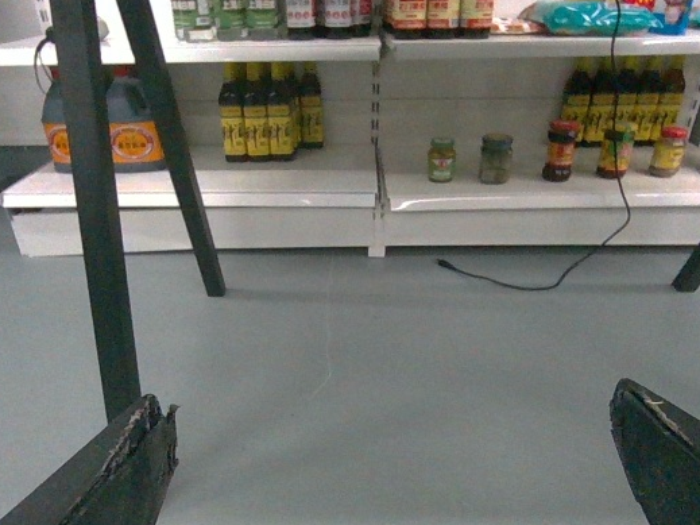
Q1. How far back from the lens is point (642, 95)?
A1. about 1.46 m

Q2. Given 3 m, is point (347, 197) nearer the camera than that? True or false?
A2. true

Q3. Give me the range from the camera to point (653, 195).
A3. about 1.24 m

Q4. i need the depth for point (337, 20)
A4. about 1.21 m

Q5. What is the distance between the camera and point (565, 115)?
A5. about 1.51 m

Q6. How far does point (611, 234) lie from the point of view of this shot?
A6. about 1.30 m

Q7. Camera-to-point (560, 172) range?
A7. about 1.29 m

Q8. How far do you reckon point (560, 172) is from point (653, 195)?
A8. about 0.21 m

